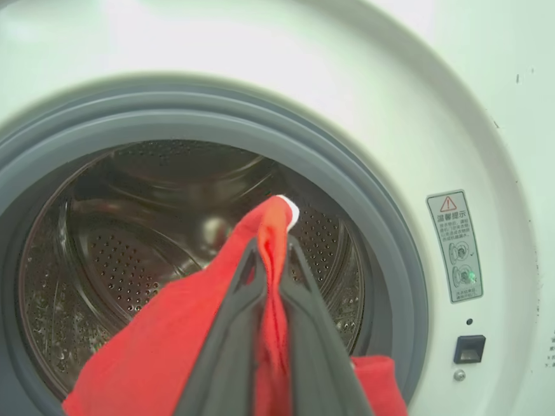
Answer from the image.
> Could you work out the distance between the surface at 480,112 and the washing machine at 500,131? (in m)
Somewhere around 0.016 metres.
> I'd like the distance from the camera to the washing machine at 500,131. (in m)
It's roughly 0.170 metres from the lens.
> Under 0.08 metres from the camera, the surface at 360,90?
no
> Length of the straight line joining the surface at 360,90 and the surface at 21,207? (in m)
Around 0.216 metres, point to point.
